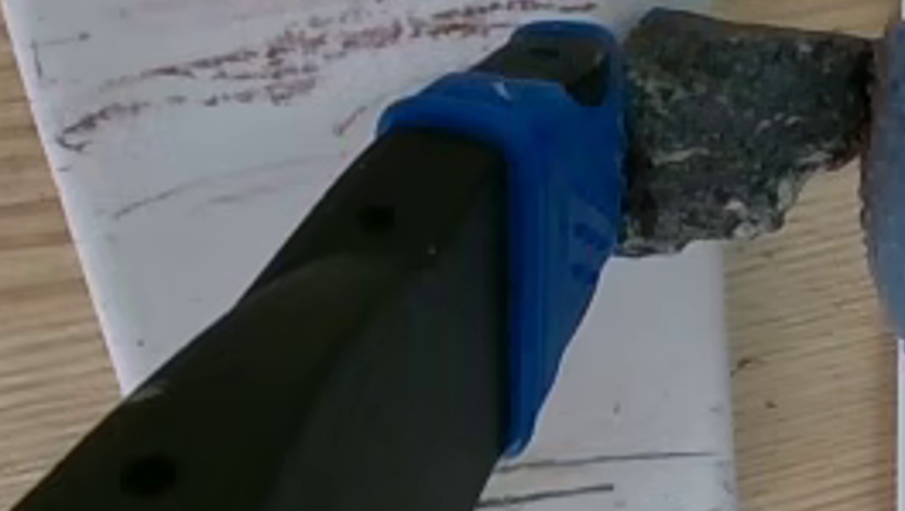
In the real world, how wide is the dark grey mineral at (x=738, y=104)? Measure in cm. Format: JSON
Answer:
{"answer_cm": 2.3}
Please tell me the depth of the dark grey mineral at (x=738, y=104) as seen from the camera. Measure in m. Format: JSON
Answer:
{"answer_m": 0.131}
